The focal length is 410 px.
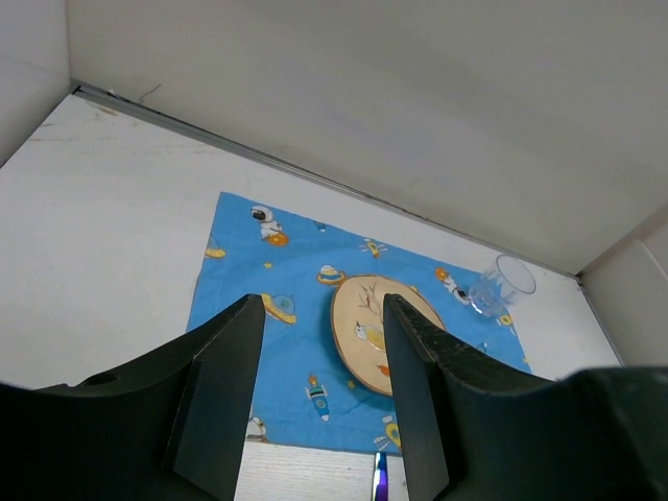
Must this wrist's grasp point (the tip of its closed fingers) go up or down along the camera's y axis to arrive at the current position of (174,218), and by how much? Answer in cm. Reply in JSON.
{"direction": "up", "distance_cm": 6.8}

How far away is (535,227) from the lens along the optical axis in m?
0.914

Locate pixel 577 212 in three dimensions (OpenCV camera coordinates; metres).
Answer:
(0.527, -0.096, 0.886)

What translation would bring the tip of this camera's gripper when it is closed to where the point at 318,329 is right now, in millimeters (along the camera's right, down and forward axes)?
(-18, 81, 394)

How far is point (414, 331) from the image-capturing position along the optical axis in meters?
0.103

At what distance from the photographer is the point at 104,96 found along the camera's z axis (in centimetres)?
65.5

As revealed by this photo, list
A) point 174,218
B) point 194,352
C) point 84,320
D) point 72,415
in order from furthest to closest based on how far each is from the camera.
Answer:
point 174,218 → point 84,320 → point 194,352 → point 72,415

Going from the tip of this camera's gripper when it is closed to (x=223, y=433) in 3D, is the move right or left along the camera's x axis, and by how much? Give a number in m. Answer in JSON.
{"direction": "left", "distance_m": 0.022}

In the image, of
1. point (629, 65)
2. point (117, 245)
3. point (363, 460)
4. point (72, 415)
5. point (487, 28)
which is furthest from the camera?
point (629, 65)

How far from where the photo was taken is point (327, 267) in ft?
2.044

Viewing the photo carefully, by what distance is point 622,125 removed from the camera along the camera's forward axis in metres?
0.735

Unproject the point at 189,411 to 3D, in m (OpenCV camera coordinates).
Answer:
(-0.028, 0.029, 0.077)

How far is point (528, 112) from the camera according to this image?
0.710 m

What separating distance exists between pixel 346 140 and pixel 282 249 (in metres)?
0.261

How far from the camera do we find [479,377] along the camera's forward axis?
7.2 centimetres

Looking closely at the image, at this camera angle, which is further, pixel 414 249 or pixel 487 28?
pixel 414 249

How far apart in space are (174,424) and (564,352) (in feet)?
2.784

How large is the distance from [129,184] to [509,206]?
72.3cm

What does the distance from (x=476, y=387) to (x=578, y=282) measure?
1.119m

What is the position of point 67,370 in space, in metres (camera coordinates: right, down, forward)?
(-0.255, 0.107, 0.382)

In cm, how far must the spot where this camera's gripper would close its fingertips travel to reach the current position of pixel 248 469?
32.5

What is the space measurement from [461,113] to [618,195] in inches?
16.66

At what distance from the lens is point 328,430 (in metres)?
0.460

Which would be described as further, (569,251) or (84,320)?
(569,251)

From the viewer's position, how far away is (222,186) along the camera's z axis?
64.3 centimetres

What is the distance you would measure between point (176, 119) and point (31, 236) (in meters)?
0.335
